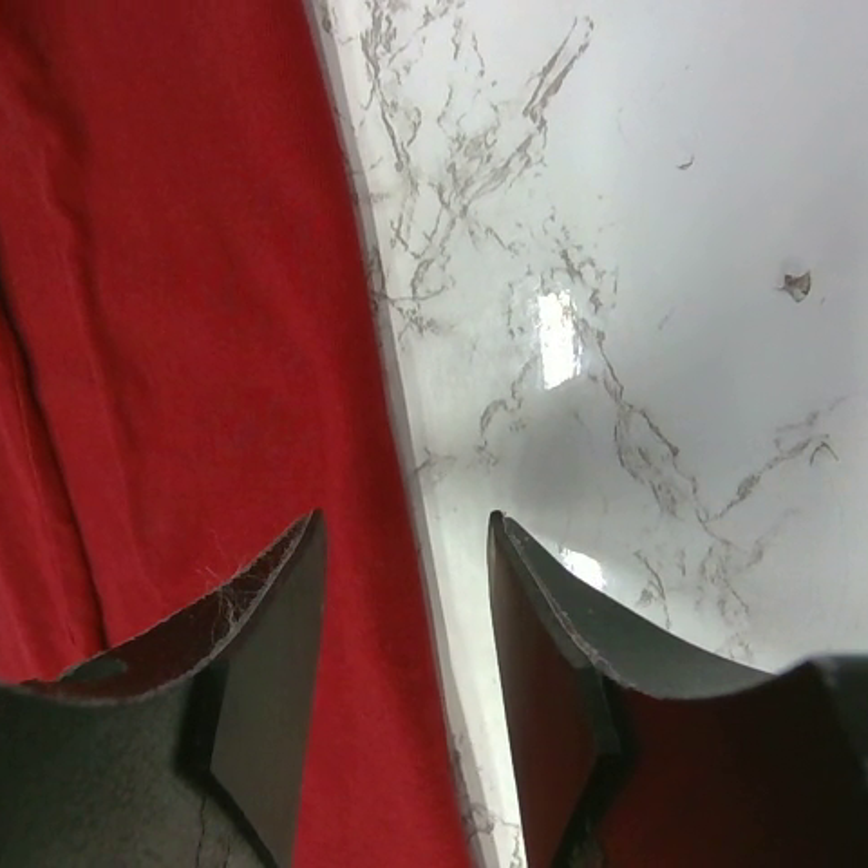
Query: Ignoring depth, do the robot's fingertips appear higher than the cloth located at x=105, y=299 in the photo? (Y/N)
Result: N
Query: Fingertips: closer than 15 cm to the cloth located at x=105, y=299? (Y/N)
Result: Y
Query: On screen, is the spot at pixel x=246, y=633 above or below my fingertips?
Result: below
